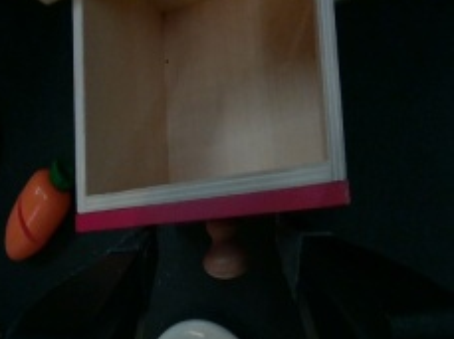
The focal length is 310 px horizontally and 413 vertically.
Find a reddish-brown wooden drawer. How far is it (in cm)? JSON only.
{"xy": [205, 90], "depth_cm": 20.1}
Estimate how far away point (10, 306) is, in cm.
26.5
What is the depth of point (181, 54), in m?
0.21
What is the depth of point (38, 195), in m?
0.23
